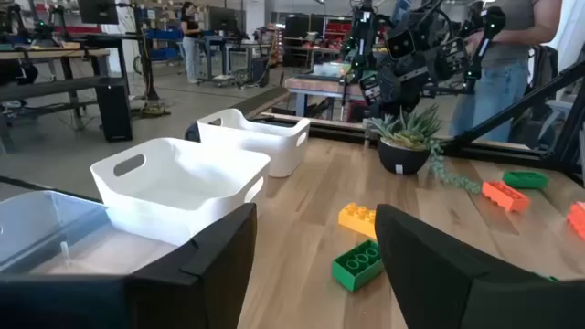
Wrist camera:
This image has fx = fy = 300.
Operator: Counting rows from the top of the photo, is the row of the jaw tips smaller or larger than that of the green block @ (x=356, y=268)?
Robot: Smaller
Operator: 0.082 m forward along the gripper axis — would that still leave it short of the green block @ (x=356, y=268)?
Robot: Yep
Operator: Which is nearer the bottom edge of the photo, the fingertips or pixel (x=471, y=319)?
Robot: Pixel (x=471, y=319)
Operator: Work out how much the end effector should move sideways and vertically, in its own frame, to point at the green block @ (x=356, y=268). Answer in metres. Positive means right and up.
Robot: (+0.054, -0.148)
